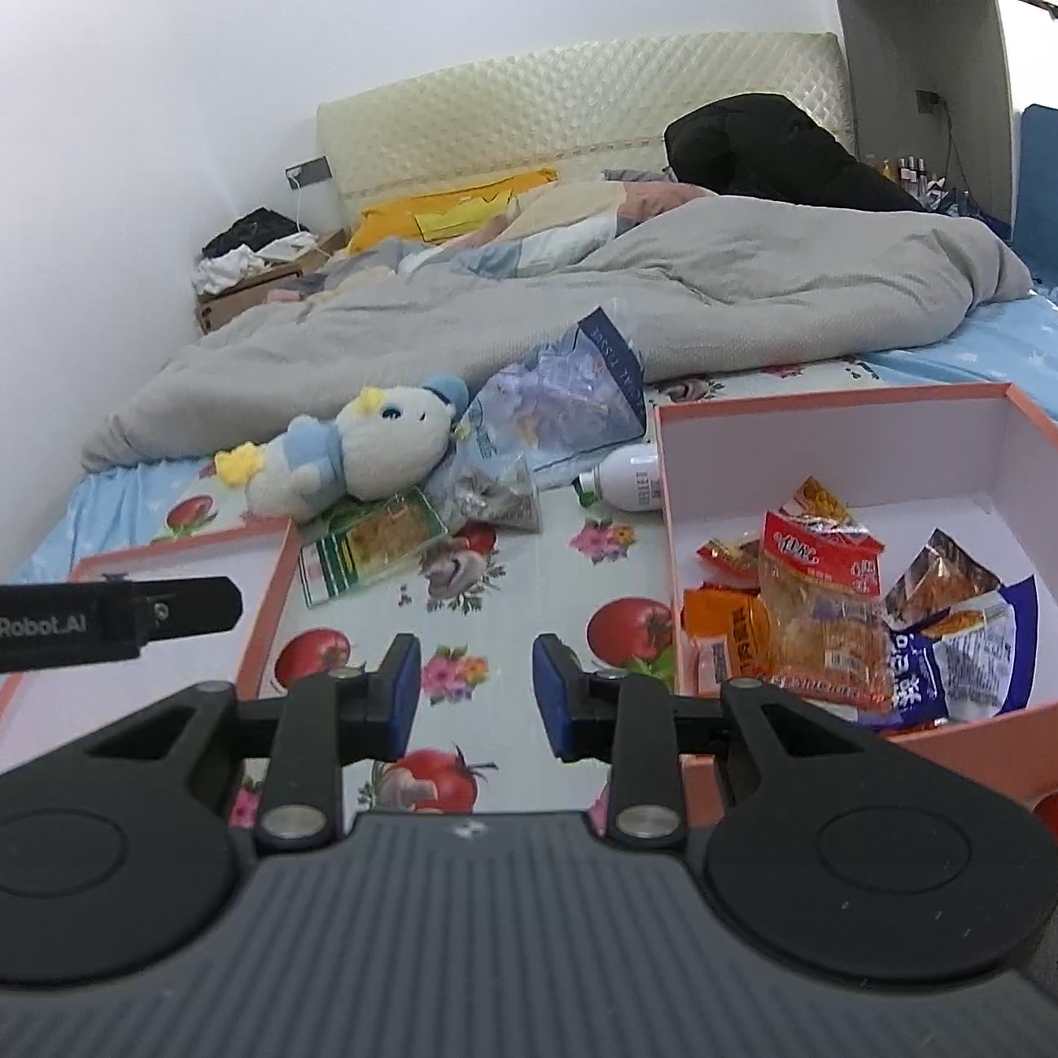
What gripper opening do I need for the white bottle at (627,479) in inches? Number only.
2.0

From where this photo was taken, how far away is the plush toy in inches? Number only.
23.0

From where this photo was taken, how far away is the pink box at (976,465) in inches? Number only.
15.6

